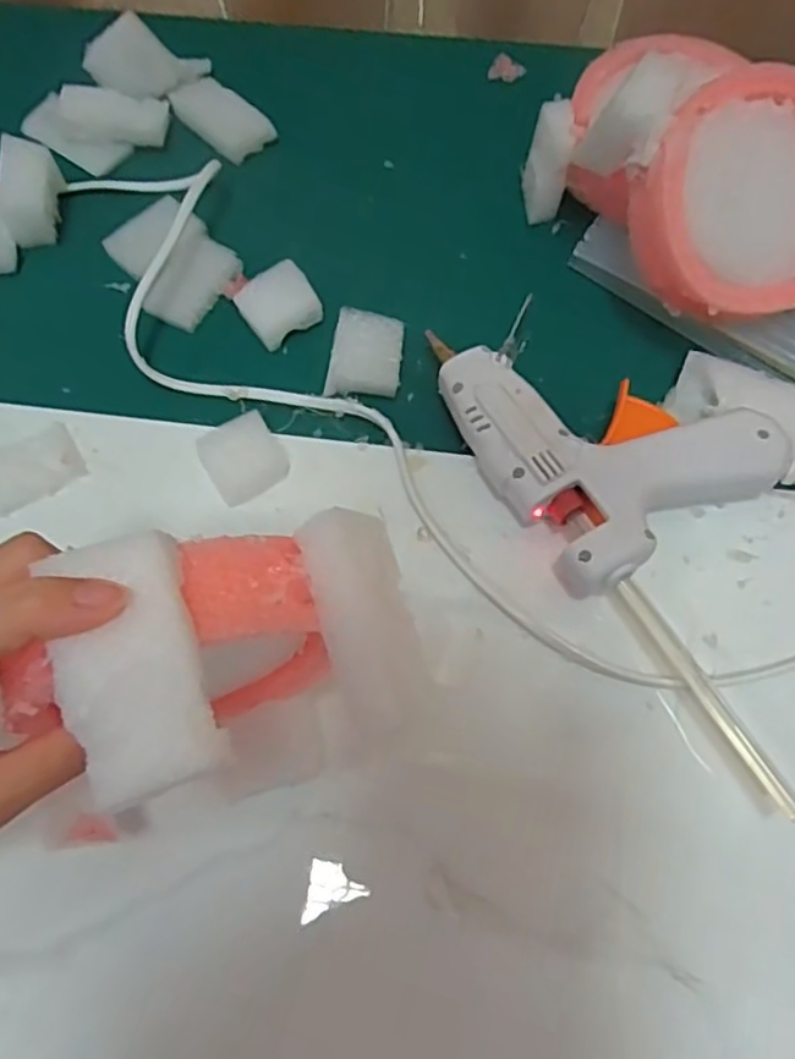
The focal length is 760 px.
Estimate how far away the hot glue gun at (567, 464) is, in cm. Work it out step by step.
Edge pixels: (443, 355), (606, 592)
Real size ≈ 12.3 cm
Apparent size = √((606 − 443)² + (592 − 355)²) = 288 px
Depth = focal length × real size / apparent size = 760 × 12.3 / 288 = 32.5 cm
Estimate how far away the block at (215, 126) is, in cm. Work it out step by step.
Edge pixels: (183, 84), (261, 151)
Real size ≈ 5.5 cm
Apparent size = √((261 − 183)² + (151 − 84)²) = 103 px
Depth = focal length × real size / apparent size = 760 × 5.5 / 103 = 40.6 cm
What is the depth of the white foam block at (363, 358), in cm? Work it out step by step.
Edge pixels: (346, 307), (346, 396)
Real size ≈ 4.1 cm
Apparent size = 396 − 307 = 89 px
Depth = focal length × real size / apparent size = 760 × 4.1 / 89 = 35.0 cm
